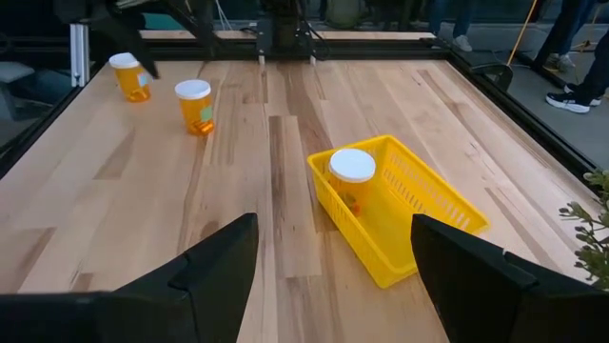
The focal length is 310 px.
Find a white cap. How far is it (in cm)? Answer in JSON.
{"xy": [352, 161], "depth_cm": 30.7}
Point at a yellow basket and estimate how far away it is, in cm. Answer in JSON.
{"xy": [409, 191], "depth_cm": 35.1}
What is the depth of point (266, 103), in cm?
52.1
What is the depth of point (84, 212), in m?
0.330
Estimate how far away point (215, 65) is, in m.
0.626
